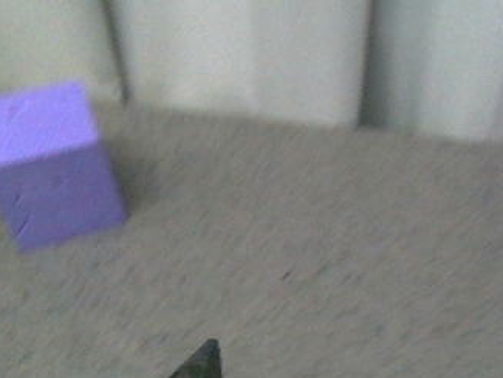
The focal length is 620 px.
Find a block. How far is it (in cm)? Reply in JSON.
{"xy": [39, 152], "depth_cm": 30.4}
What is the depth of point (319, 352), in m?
0.30
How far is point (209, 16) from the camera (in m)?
0.38
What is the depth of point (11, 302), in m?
0.32
